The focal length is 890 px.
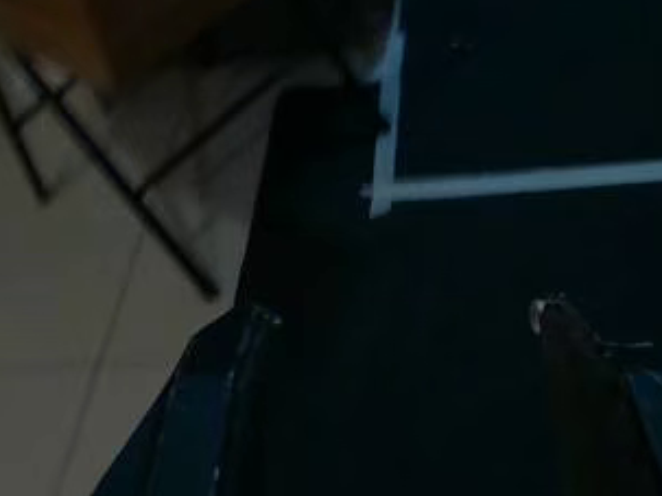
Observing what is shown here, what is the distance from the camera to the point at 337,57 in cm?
127.8

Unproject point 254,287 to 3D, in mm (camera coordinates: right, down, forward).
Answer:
(-96, 49, 1139)

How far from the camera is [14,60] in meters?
1.00

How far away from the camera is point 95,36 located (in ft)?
2.66

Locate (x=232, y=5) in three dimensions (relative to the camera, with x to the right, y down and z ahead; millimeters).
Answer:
(-100, -249, 912)

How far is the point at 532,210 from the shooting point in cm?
111.4

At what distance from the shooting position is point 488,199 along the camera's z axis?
3.755 feet

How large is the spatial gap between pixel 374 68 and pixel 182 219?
1.295 ft

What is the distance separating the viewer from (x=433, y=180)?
47.01 inches

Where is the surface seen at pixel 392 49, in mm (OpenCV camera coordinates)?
(100, -321, 1429)

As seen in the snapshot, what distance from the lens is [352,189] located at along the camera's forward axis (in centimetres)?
122.2

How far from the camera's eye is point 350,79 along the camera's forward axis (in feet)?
4.31

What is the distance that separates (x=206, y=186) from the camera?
4.268ft
